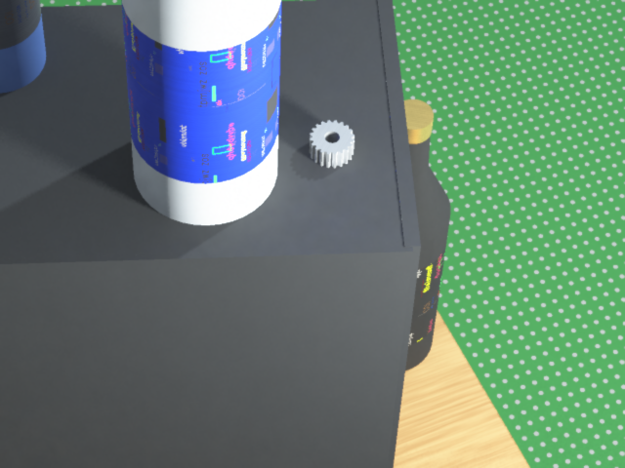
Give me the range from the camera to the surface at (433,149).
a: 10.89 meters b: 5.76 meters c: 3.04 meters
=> c: 3.04 meters
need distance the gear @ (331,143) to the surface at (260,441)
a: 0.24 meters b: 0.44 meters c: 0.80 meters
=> a: 0.24 meters
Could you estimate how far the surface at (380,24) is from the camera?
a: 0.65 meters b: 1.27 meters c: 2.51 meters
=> b: 1.27 meters
